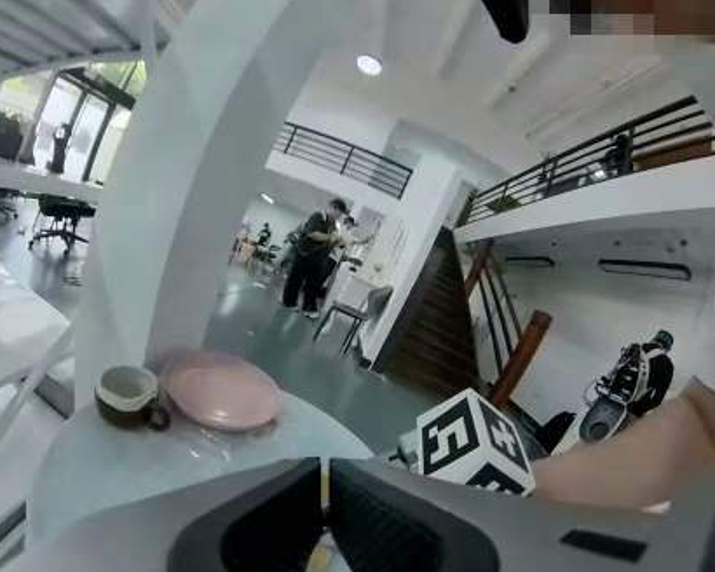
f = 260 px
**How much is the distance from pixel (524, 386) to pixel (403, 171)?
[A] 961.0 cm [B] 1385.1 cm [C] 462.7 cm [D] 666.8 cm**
C

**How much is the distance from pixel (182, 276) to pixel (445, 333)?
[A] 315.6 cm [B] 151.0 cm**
A

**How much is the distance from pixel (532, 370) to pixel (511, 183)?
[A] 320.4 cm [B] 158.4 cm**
A

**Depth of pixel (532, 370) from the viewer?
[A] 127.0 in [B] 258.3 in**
A

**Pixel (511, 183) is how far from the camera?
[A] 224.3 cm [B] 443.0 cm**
B

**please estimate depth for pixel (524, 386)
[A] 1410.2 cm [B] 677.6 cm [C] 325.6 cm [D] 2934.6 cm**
C

